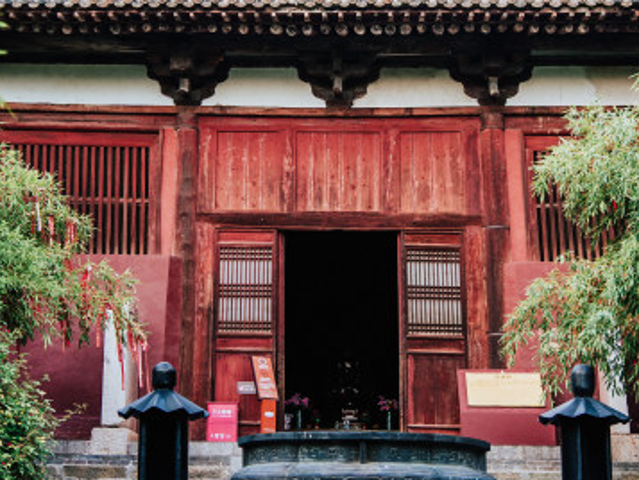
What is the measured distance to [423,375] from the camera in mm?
11411

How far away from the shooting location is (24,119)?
11.9 m

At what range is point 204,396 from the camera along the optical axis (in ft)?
37.0

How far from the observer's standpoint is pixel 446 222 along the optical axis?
462 inches

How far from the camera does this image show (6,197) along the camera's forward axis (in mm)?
9785

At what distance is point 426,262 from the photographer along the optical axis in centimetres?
1166

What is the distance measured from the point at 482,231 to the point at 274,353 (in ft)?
7.55

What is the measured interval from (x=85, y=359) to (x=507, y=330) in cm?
387

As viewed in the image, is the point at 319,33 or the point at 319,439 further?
the point at 319,33

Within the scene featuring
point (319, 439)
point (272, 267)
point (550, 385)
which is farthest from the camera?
point (272, 267)

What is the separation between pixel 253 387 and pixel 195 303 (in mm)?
991

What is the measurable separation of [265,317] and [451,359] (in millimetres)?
1800

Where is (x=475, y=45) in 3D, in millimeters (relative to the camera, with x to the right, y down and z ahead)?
(1503, -1875, 11640)

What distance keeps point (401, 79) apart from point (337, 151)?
964 millimetres

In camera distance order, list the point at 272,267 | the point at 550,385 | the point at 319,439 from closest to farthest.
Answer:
1. the point at 319,439
2. the point at 550,385
3. the point at 272,267

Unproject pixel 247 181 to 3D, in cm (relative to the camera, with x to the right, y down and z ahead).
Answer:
(-70, -57, 1189)

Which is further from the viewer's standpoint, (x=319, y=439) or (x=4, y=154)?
(x=4, y=154)

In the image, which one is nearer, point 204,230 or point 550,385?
point 550,385

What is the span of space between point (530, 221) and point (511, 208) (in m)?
0.22

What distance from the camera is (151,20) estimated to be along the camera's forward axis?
11.1 metres

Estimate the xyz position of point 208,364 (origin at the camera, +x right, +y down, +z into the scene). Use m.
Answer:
(-1.04, 1.16, 11.39)

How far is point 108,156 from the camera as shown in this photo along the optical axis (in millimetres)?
11922

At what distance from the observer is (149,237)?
1170cm
